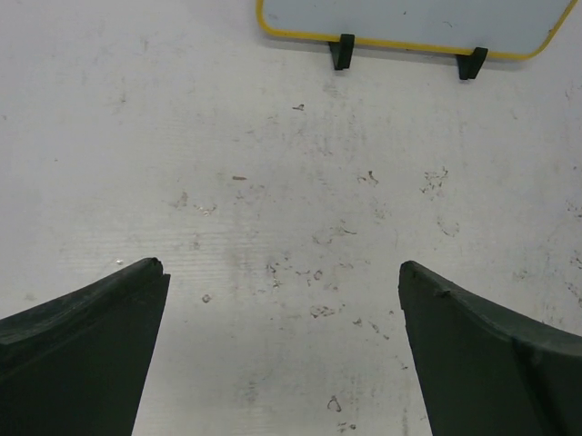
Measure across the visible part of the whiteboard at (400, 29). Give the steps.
True span ≈ 29.1 cm
Edge pixels: (264, 29), (556, 29)
Span in the image = 556 − 264 = 292 px
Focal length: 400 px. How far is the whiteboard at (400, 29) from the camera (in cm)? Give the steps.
Depth = focal length × true span ÷ span in the image = 400 × 29.1 ÷ 292 = 39.9 cm
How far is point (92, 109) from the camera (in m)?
0.344
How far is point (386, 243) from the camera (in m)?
0.370
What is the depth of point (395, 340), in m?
0.354
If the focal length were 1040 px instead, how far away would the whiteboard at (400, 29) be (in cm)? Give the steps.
Depth = focal length × true span ÷ span in the image = 1040 × 29.1 ÷ 292 = 103.6 cm
